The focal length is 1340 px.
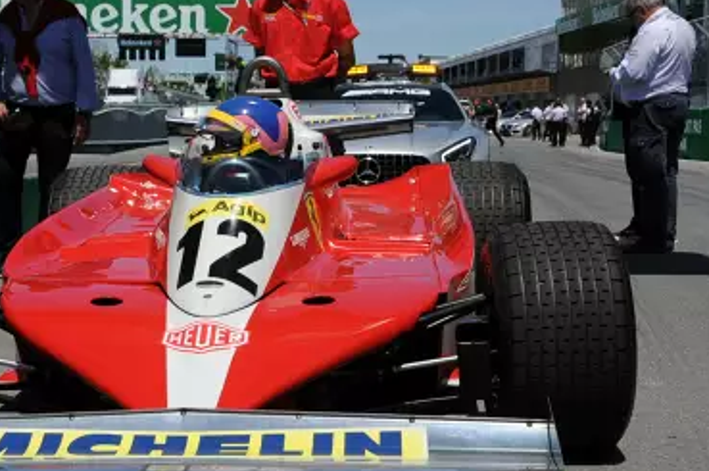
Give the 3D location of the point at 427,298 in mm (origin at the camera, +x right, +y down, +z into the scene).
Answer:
(200, 175, 3719)

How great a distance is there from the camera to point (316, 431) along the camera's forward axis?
314cm

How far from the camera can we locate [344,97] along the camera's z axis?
1030cm

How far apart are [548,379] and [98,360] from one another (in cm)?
120

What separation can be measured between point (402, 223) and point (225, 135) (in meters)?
0.74

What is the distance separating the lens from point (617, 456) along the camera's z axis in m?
3.96

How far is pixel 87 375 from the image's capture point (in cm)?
346

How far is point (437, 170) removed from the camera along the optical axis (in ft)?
17.7

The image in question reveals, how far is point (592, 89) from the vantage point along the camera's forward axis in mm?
75132

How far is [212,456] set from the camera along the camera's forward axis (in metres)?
3.01

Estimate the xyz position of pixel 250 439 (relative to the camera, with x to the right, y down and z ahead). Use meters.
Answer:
(-0.24, 0.47, 3.10)

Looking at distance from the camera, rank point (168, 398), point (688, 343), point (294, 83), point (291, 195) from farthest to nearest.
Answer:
1. point (294, 83)
2. point (688, 343)
3. point (291, 195)
4. point (168, 398)

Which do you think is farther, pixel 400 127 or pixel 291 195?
pixel 400 127

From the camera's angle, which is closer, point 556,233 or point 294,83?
point 556,233

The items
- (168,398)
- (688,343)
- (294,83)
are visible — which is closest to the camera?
(168,398)

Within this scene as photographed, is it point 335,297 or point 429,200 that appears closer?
point 335,297

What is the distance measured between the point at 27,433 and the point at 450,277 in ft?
4.45

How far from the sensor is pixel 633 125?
860cm

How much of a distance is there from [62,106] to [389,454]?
15.8 feet

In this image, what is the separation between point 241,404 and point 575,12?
246 feet

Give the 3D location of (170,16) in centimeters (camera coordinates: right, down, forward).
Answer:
(-713, -848, 5154)

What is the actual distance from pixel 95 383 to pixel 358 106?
11.5 ft

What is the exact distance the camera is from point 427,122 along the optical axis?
33.9 ft
